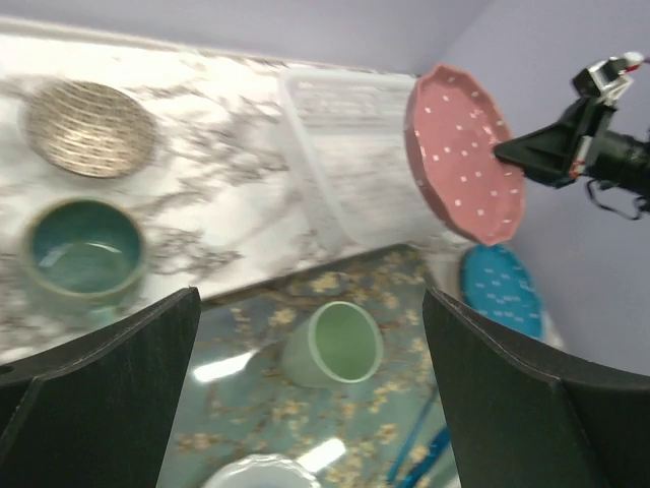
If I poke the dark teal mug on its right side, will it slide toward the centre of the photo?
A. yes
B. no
B. no
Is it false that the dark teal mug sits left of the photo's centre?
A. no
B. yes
A. no
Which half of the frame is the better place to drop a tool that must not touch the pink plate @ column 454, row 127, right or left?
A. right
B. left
B. left
